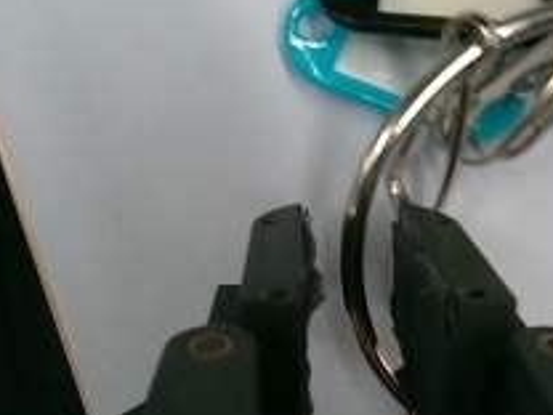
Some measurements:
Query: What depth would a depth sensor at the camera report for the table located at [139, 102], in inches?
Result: Roughly 4.7 inches
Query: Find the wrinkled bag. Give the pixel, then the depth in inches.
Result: Can't see any wrinkled bag
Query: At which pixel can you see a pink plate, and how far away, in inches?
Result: No pink plate visible
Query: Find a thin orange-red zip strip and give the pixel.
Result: No thin orange-red zip strip visible
